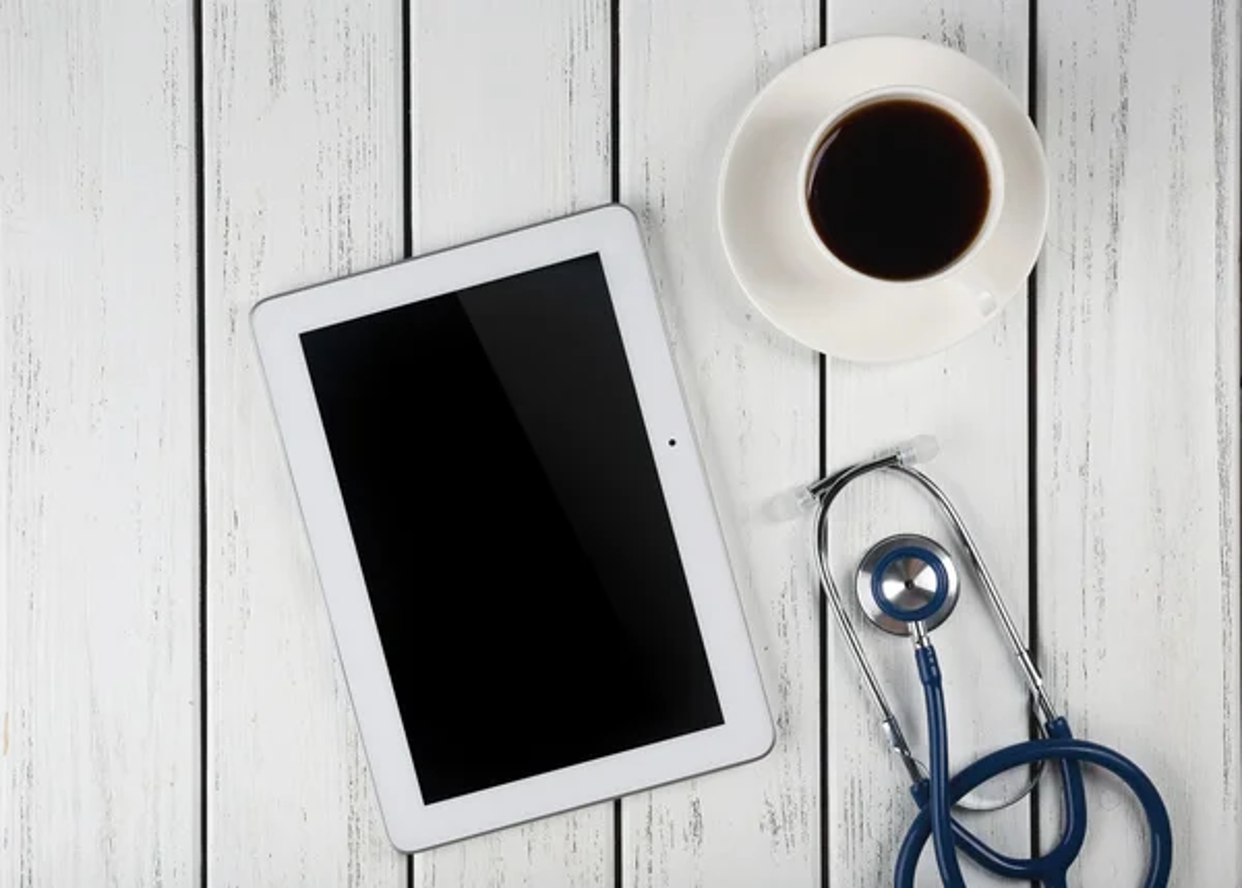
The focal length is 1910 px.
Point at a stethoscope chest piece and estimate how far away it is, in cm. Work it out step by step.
Position in the image: (907, 584)
Edge pixels: (855, 586), (957, 582)
Size in pixels = √((957 − 855)² + (586 − 582)²) = 102 px
True size ≈ 4.6 cm
Depth = focal length × true size ÷ size in pixels = 1910 × 4.6 ÷ 102 = 86.1 cm
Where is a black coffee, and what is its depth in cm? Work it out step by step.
Position in the image: (899, 189)
Edge pixels: (820, 239), (976, 143)
Size in pixels = √((976 − 820)² + (239 − 143)²) = 183 px
True size ≈ 7.9 cm
Depth = focal length × true size ÷ size in pixels = 1910 × 7.9 ÷ 183 = 82.5 cm
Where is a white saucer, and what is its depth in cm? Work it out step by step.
Position in the image: (806, 261)
Edge pixels: (719, 208), (1046, 208)
Size in pixels = 1046 − 719 = 327 px
True size ≈ 14.5 cm
Depth = focal length × true size ÷ size in pixels = 1910 × 14.5 ÷ 327 = 84.7 cm
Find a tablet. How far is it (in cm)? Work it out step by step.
Position in the image: (514, 530)
Edge pixels: (439, 257), (582, 804)
Size in pixels = √((582 − 439)² + (804 − 257)²) = 565 px
True size ≈ 25.6 cm
Depth = focal length × true size ÷ size in pixels = 1910 × 25.6 ÷ 565 = 86.5 cm
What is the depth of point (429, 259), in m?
0.868
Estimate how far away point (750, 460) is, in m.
0.875
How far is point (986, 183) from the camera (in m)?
0.825
